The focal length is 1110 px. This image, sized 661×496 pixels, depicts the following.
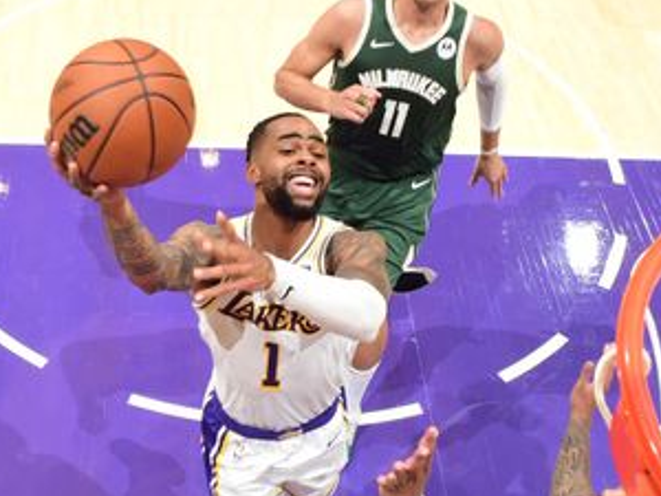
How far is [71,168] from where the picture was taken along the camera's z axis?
3.11 metres

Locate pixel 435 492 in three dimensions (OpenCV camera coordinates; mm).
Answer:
(445, 1056, 4800)

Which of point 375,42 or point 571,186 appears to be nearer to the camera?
point 375,42

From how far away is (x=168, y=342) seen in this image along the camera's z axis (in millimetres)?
5278

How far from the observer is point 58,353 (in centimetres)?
515

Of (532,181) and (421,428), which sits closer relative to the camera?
(421,428)

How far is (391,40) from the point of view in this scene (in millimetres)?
4641

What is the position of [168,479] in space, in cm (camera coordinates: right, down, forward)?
(-70, 100, 469)

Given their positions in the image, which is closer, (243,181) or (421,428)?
(421,428)

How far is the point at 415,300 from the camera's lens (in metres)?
5.64

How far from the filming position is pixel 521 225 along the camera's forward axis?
616cm

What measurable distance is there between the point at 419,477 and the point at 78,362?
283 centimetres

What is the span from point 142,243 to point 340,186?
1.93 metres

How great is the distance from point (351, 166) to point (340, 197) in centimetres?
14

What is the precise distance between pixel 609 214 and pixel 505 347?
125 cm

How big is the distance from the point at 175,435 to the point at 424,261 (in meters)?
1.71

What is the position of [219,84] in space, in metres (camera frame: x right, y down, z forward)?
(-0.69, -1.00, 6.89)

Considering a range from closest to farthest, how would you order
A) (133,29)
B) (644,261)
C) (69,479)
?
(644,261) < (69,479) < (133,29)

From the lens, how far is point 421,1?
14.9 feet

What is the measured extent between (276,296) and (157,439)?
2.08 metres

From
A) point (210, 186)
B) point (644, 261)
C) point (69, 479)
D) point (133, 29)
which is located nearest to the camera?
point (644, 261)

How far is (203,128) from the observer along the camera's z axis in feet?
21.6

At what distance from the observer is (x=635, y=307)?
2787 millimetres
